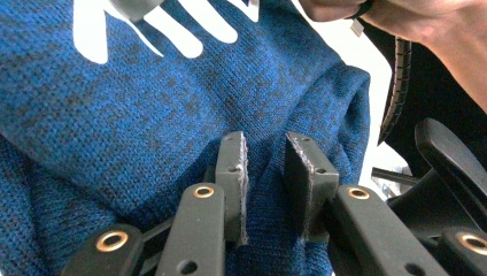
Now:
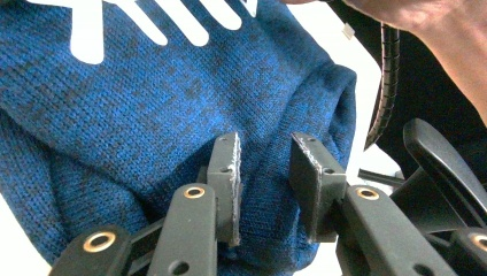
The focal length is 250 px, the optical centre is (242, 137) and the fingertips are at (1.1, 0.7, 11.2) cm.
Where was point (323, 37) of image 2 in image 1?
[331, 35]
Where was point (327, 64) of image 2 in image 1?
[337, 67]
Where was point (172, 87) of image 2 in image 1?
[173, 101]
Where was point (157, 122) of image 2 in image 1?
[160, 139]
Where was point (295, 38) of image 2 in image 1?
[301, 40]
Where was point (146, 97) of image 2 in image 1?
[148, 109]
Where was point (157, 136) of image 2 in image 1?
[160, 155]
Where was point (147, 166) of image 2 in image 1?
[149, 190]
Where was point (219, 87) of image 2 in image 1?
[215, 105]
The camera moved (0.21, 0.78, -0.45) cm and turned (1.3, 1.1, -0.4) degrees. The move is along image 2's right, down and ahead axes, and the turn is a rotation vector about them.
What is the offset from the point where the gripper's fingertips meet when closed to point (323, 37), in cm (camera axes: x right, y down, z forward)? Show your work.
Same point in image 1: (331, 35)
Lens distortion: small
Without the rotation = (331, 35) rotated by (-1.3, -1.1, 0.4) degrees = (326, 43)
Shift in y = 43 − 37 = 6 px, too small to triangulate
Estimated depth ≈ 31.5 cm
Right of the camera = (x − centre x) × depth ÷ focal length = (323 − 242) × 31.5 ÷ 250 = 10.2 cm
Down from the camera = (y − centre y) × depth ÷ focal length = (37 − 137) × 31.5 ÷ 250 = -12.6 cm
Offset = (right, down, depth) − fingertips = (10.2, -12.6, 31.5) − (1.1, 0.7, 11.2) = (9.1, -13.3, 20.3) cm
Between the fingers? no
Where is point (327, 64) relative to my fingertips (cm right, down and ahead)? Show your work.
Same point in image 1: (337, 67)
Lens distortion: small, but there's too little parallax to triangulate reliably
Estimated depth ≈ 18.2 cm
Right of the camera = (x − centre x) × depth ÷ focal length = (327 − 242) × 18.2 ÷ 250 = 6.2 cm
Down from the camera = (y − centre y) × depth ÷ focal length = (64 − 137) × 18.2 ÷ 250 = -5.3 cm
Offset = (right, down, depth) − fingertips = (6.2, -5.3, 18.2) − (1.1, 0.7, 11.2) = (5.1, -6.0, 7.0) cm
Between the fingers? no
